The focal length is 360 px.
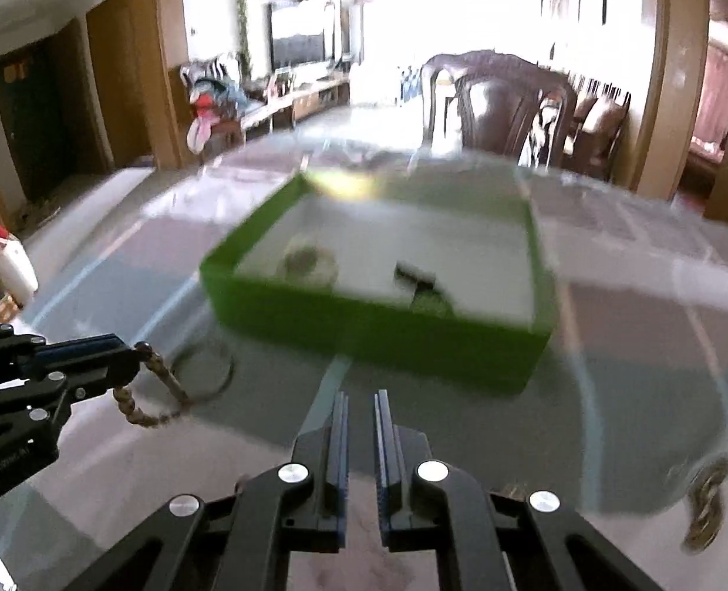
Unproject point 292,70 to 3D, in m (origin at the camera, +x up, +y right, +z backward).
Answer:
(2.648, -0.828, -3.596)

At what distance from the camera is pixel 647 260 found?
15.22 inches

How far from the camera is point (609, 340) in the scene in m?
0.300

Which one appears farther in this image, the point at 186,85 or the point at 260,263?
the point at 186,85

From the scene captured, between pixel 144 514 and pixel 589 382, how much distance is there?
0.364 m

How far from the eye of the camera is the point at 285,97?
3347 millimetres

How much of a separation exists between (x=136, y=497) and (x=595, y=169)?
281.5cm

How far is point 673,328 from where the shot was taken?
0.307 m

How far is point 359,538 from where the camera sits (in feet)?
0.602

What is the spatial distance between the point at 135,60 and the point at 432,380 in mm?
3758

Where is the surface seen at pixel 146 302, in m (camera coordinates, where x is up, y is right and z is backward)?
(-0.006, -0.243, -0.352)

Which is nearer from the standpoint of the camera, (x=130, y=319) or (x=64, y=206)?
(x=130, y=319)

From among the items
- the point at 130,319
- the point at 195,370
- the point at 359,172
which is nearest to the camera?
the point at 195,370

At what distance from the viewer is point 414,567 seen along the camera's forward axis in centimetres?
16.7

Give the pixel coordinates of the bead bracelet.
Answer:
[151,392]

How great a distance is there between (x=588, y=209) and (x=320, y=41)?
16.489 ft

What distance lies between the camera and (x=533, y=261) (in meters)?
0.309

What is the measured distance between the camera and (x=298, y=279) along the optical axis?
34.6 centimetres
